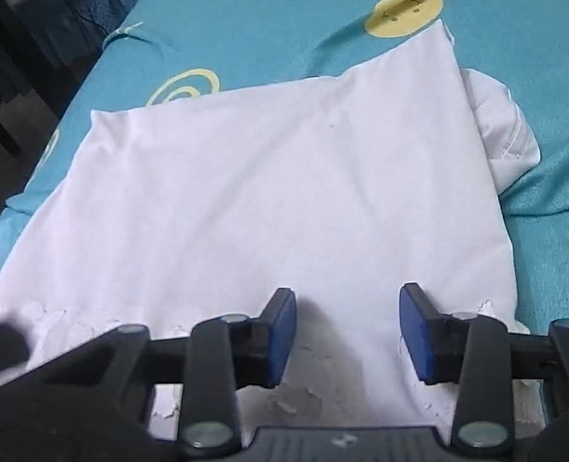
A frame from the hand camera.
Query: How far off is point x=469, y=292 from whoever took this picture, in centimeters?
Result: Roughly 14.2 centimeters.
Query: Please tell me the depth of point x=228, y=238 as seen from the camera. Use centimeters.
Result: Maybe 19.3 centimeters.
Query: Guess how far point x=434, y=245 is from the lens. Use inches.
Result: 6.2 inches.
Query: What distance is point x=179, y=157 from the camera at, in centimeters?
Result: Somewhere near 23.3 centimeters.
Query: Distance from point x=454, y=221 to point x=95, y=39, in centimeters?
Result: My estimate is 109.5 centimeters.
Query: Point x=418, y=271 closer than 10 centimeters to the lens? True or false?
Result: false
